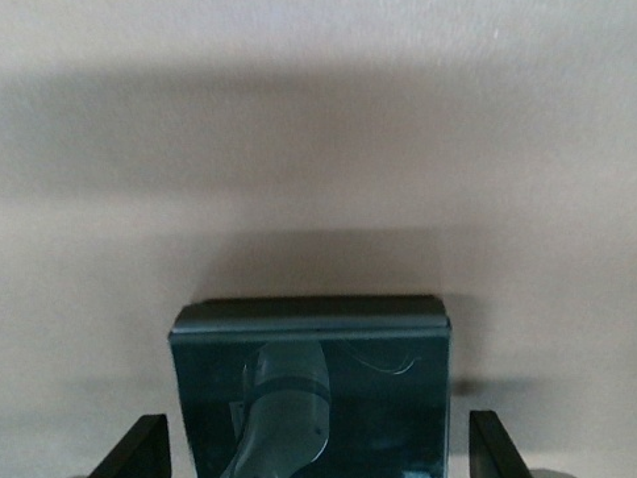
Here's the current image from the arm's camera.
What depth would a depth sensor at the camera report for the black glossy phone at (311, 432)?

13.1 centimeters

The surface at (515, 49) or the surface at (215, 422), farther from camera?

The surface at (215, 422)

Now determine: the surface at (171, 8) or the surface at (477, 349), which is farther from the camera?

The surface at (477, 349)

What's the range from the camera to the surface at (491, 144)?

12.1 centimeters

